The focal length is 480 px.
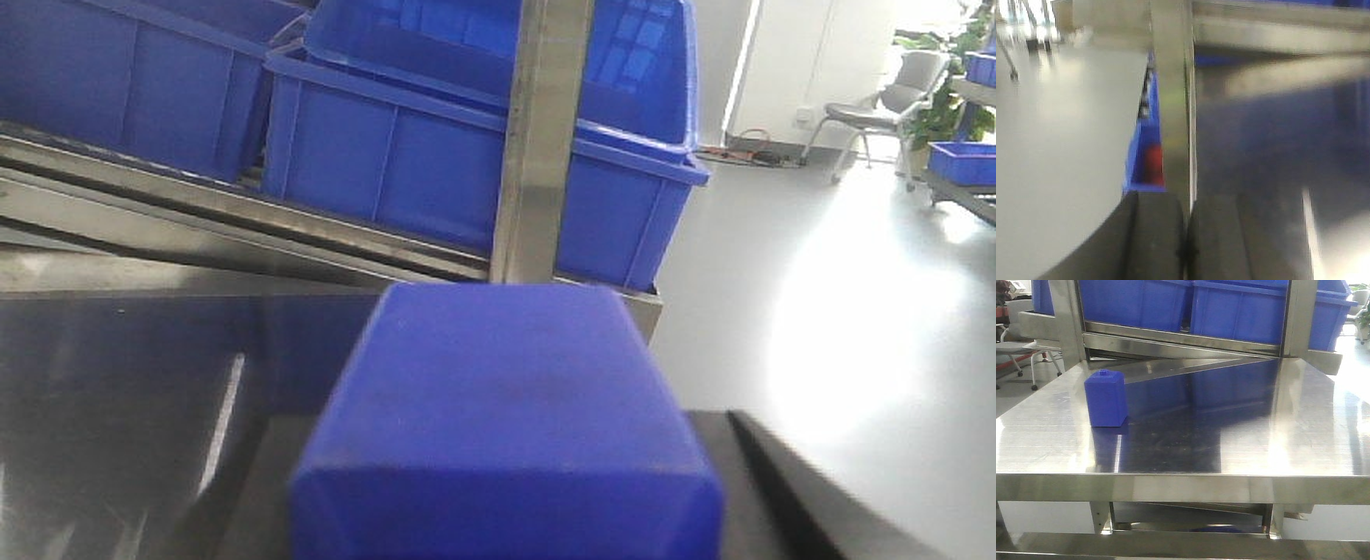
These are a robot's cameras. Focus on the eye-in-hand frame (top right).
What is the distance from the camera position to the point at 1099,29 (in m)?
0.76

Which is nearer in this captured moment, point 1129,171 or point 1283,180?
point 1283,180

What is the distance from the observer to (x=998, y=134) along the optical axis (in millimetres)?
2289

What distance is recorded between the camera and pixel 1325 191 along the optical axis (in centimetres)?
39.2

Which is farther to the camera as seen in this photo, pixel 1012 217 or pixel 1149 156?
pixel 1012 217

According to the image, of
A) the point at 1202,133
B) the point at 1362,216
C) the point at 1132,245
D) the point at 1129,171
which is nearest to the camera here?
the point at 1132,245

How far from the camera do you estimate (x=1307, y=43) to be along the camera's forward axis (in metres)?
0.75

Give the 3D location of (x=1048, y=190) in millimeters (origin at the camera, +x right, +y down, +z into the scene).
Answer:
(-501, 188, 1788)

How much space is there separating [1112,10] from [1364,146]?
0.45m

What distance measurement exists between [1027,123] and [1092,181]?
756mm

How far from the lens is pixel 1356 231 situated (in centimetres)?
34.2

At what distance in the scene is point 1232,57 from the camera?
2.496 ft

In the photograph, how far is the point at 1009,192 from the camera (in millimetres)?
1787

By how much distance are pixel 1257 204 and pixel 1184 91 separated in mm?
369

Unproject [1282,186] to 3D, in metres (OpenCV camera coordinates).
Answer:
(0.082, 0.038, 0.403)

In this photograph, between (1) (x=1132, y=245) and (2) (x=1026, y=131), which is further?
(2) (x=1026, y=131)

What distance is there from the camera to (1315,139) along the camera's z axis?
18.95 inches

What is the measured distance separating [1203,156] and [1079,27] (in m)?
0.40

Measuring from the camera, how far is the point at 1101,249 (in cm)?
8.9

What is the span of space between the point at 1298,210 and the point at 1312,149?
0.360ft

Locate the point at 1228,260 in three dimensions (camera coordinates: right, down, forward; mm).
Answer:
(8, 22, 88)

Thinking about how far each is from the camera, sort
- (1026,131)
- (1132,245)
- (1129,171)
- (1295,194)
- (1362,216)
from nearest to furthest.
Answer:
(1132,245)
(1362,216)
(1295,194)
(1129,171)
(1026,131)

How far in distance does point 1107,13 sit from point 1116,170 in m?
1.20
